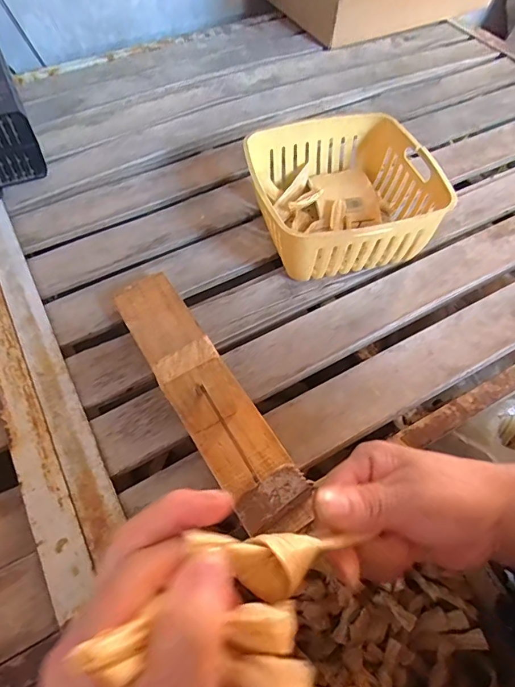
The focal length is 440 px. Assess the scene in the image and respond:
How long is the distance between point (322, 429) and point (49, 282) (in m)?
0.328

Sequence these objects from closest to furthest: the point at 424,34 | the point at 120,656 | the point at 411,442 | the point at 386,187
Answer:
the point at 120,656 → the point at 411,442 → the point at 386,187 → the point at 424,34

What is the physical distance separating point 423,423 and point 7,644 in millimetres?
365

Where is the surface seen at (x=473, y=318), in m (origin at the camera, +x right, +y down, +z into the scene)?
(0.220, -0.025, 0.448)

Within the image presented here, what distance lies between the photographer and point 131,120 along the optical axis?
628 mm

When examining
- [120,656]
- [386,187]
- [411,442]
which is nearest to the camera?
[120,656]

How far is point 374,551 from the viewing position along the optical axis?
0.233 metres

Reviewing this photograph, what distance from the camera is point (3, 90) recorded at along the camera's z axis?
1.665ft

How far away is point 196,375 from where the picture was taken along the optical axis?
11.52 inches

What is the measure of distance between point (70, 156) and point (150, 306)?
303 mm

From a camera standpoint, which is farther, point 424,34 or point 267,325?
point 424,34

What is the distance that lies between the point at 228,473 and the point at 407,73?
67.7cm

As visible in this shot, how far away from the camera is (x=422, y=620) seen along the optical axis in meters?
0.459

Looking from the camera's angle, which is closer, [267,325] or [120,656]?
[120,656]

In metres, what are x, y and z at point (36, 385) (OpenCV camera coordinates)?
(-0.208, 0.039, 0.413)

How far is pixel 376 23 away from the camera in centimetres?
90.1

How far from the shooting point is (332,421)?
39.2cm

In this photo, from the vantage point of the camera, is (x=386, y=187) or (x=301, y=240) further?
(x=386, y=187)

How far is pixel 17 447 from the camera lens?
1.247 feet

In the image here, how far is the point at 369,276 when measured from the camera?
488mm

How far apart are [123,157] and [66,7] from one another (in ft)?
1.168

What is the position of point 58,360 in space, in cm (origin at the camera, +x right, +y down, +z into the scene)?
(-19.3, 1.6, 42.6)

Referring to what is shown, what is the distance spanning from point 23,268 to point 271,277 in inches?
10.73
